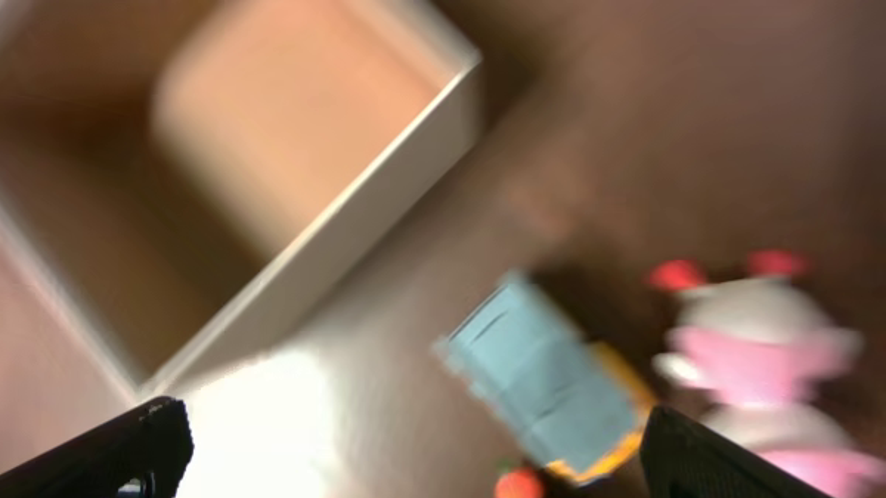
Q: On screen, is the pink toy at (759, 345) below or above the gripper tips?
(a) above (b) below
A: a
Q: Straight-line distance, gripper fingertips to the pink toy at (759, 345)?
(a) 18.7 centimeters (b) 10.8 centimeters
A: a
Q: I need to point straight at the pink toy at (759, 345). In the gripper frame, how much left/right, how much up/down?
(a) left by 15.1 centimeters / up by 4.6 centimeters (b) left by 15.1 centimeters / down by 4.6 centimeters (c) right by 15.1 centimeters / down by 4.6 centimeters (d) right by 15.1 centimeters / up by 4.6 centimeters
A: c
